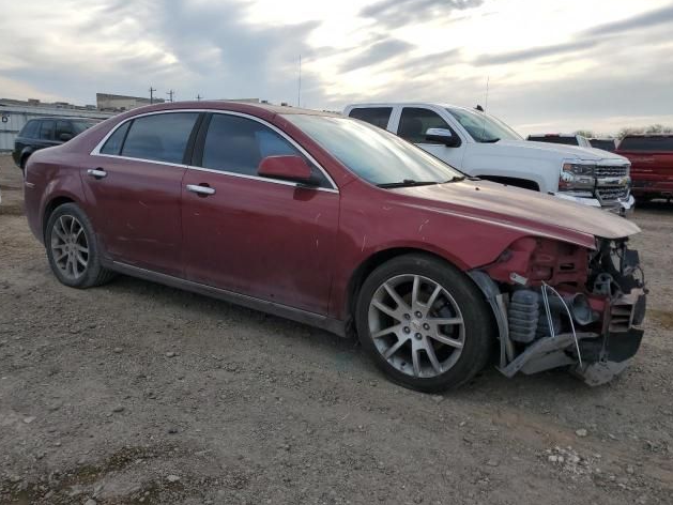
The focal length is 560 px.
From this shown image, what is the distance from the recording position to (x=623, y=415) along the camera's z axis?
3134mm

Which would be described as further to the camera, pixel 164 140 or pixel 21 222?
pixel 21 222

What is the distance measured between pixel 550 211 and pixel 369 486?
2.01 m

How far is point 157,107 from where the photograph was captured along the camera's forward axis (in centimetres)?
464

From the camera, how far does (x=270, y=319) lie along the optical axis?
4.44 m

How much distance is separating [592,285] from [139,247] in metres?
3.32

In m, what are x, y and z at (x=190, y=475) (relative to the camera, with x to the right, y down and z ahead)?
(-0.64, 0.98, 2.46)

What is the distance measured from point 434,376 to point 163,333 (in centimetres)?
204

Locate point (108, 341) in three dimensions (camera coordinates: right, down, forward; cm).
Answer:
(-159, 62, 392)

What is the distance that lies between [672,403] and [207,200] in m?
3.23

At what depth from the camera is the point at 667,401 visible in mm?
3295

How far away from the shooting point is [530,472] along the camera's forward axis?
102 inches

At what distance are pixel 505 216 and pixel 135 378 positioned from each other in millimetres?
2385

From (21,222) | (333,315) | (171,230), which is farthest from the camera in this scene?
(21,222)

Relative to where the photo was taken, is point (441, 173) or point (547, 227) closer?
point (547, 227)

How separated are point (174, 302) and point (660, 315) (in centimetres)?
419

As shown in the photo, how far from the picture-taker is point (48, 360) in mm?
3582

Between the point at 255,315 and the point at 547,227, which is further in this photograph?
the point at 255,315

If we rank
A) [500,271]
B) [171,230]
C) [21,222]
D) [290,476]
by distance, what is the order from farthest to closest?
[21,222] → [171,230] → [500,271] → [290,476]

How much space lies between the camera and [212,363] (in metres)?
3.63

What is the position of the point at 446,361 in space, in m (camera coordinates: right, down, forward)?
(0.63, 0.62, 3.22)

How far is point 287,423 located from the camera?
9.64 ft

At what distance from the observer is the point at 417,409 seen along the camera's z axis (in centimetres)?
312
